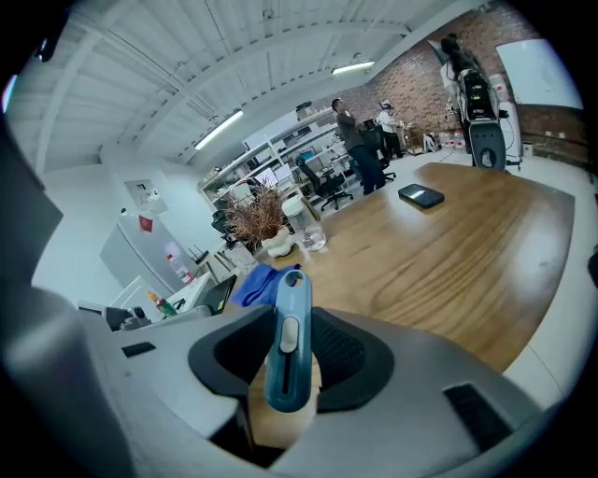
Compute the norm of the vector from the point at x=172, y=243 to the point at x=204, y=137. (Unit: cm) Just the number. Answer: 211
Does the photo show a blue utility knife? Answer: Yes
